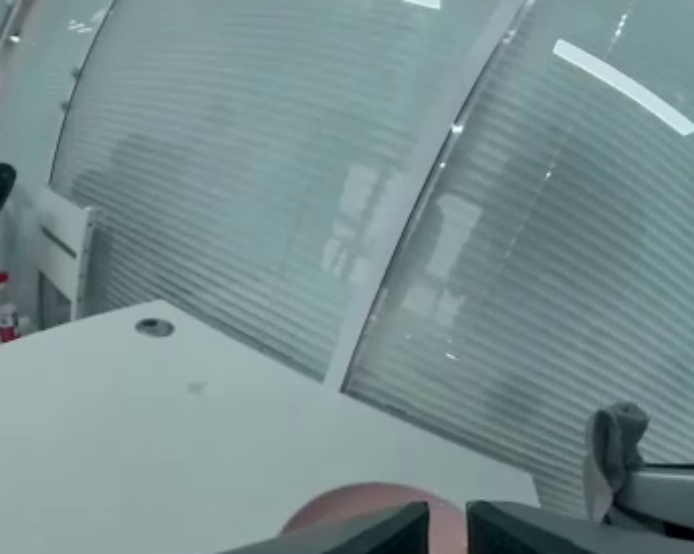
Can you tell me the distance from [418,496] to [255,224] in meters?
0.50

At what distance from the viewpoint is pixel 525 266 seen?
16.02 inches

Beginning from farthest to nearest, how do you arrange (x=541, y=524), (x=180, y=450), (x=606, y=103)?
(x=606, y=103)
(x=180, y=450)
(x=541, y=524)

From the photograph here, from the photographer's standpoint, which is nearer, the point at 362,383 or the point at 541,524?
the point at 541,524

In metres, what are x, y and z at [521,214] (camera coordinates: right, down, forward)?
(0.247, -0.104, 0.407)

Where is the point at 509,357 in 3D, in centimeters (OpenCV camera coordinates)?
(25.1, 12.1, 41.9)

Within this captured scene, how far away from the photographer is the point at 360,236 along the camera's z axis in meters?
0.50

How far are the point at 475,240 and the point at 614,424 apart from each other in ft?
1.21

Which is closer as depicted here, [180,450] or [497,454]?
[180,450]

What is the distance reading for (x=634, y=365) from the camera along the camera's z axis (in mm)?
333

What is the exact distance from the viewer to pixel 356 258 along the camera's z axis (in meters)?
0.50

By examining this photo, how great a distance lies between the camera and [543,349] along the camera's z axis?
0.40 meters

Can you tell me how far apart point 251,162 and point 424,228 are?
1.089 feet

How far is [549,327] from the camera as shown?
393 mm

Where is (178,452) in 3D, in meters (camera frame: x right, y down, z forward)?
(-0.194, 0.173, 0.295)

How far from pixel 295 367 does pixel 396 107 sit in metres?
0.46

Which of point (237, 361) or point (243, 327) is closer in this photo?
point (237, 361)

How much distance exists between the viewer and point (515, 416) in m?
0.41

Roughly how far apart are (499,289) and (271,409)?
377 millimetres

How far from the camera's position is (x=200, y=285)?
24.85 inches

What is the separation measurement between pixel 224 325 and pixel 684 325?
2.763 ft

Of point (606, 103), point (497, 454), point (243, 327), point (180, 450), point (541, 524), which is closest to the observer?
point (541, 524)

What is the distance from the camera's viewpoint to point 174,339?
507mm
